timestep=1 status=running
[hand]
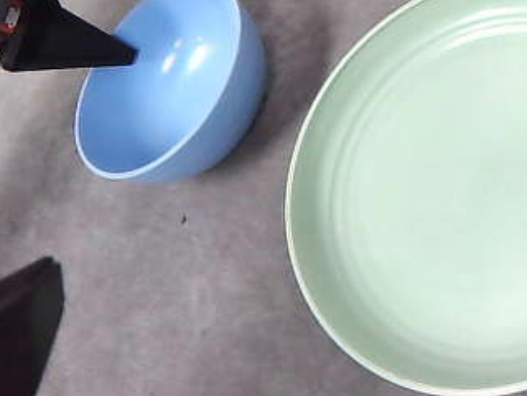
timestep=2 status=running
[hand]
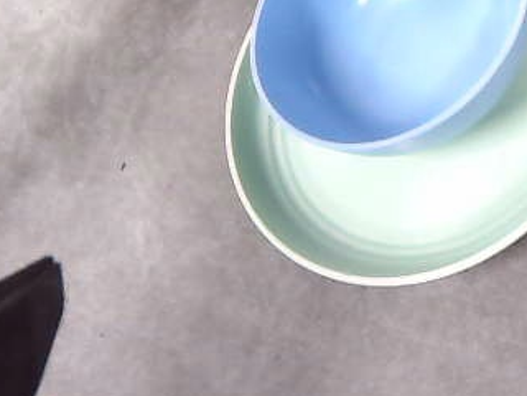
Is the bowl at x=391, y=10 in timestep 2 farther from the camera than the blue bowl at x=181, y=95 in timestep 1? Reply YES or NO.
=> NO
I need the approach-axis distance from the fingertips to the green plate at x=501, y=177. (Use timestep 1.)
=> 7.9 in
